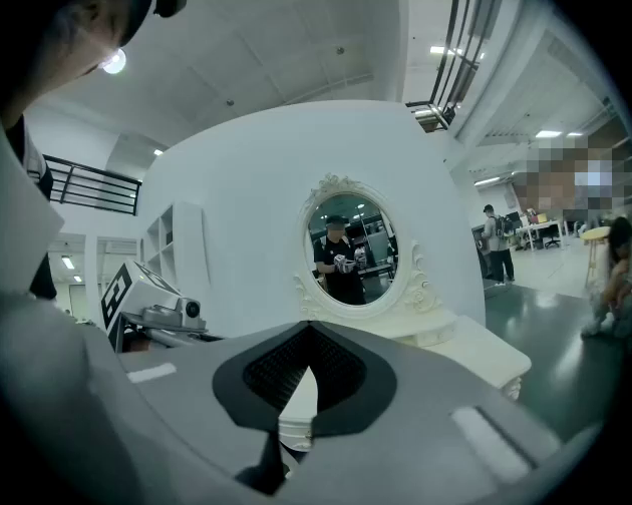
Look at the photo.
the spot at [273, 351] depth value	6.8 centimeters.
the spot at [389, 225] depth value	66.5 centimeters.
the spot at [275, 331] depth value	9.2 centimeters.
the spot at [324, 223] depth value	75.6 centimeters.
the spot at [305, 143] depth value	78.6 centimeters.
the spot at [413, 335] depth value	50.4 centimeters.
